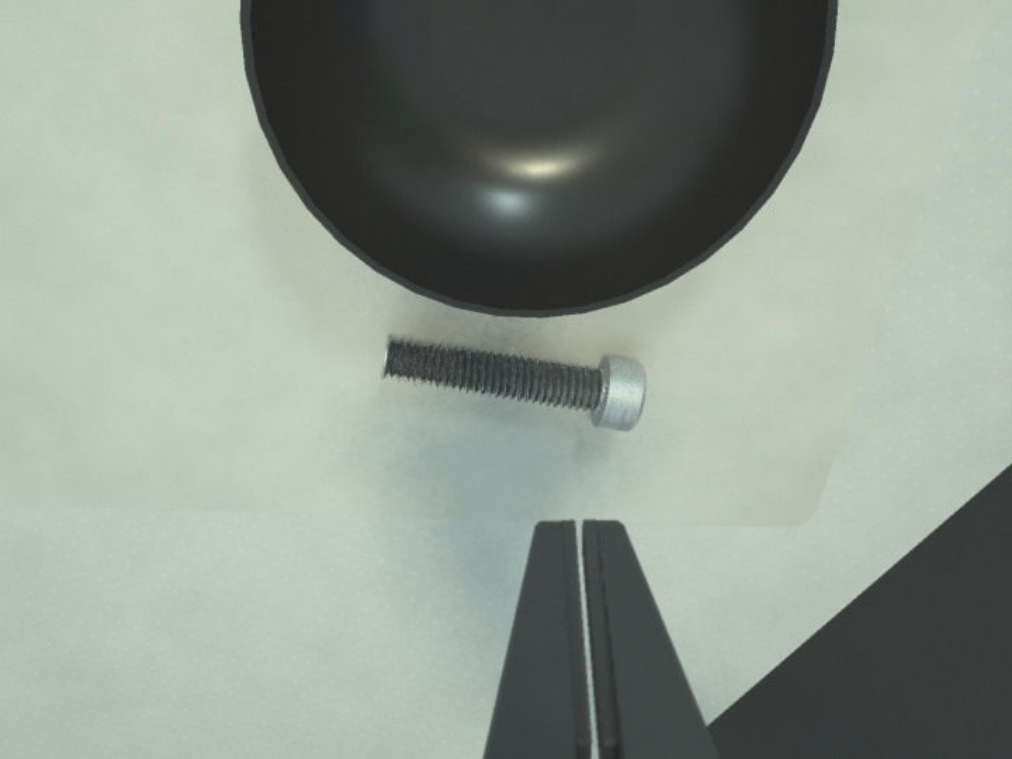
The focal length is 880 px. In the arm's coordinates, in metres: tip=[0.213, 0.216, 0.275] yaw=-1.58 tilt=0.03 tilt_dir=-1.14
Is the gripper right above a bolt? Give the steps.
Bolt: pixel (526, 380)
Where the gripper would land: (518, 31)
Error right in the image: about -0.001 m
Error up in the image: about -0.135 m
Image right, in the arm's axes = (cos(yaw), sin(yaw)) = (cos(-1.58), sin(-1.58)) = (-0.009, -1.000)
Image up, in the arm's axes = (-sin(yaw), cos(yaw)) = (1.000, -0.009)
Move = error right * image right + error up * image up = -0.001 * (-0.009, -1.000) + (-0.135) * (1.000, -0.009) = (-0.135, 0.002) m
Target = tip + move = (0.213, 0.216) + (-0.135, 0.002) = (0.078, 0.218) m
Distance to move = sqrt((-0.135)^2 + 0.002^2) = 0.135 m
Lined up (within 0.02 m)? 0.135 >= 0.02, so no
